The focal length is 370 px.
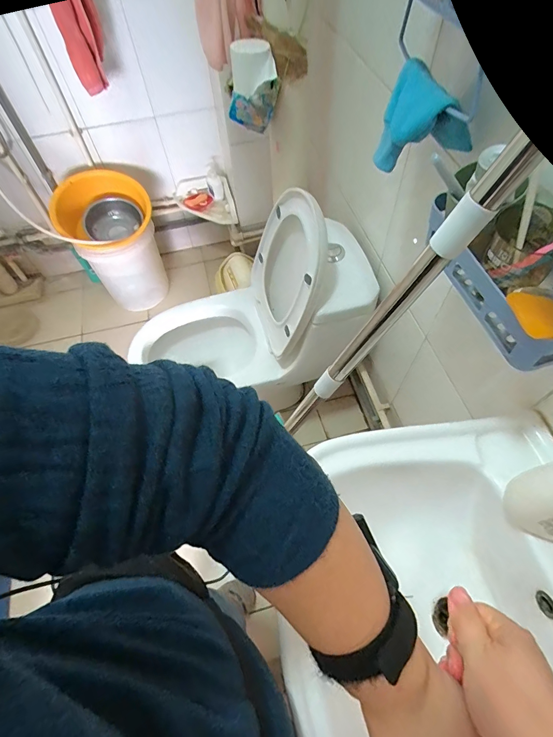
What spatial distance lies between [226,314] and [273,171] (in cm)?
47.1

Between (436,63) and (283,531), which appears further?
(436,63)

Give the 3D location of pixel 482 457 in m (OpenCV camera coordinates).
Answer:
(0.292, 0.126, 0.524)

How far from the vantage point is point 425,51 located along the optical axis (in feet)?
1.90

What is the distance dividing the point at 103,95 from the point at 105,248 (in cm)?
48.3

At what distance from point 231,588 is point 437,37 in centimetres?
133.5

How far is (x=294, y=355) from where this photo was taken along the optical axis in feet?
3.34

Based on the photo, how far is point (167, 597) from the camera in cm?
34.0

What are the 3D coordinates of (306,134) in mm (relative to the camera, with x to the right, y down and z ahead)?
(84, -647, 1024)

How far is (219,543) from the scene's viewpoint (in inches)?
6.67

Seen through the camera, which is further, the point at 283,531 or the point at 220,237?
the point at 220,237

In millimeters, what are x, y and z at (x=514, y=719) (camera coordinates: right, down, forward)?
(134, 198, 209)

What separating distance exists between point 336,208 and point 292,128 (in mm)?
386

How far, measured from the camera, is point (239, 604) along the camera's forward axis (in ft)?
3.54

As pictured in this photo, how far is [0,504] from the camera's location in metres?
0.11

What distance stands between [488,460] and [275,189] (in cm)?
102.8

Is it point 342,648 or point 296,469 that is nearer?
point 296,469

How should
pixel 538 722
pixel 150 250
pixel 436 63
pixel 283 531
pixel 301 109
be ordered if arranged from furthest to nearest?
pixel 150 250
pixel 301 109
pixel 436 63
pixel 538 722
pixel 283 531

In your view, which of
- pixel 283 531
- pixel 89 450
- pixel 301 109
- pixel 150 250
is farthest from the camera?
pixel 150 250

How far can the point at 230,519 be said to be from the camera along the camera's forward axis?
162 millimetres

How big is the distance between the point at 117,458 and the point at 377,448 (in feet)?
1.48

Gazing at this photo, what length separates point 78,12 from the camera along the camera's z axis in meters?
1.00

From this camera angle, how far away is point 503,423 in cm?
55.2
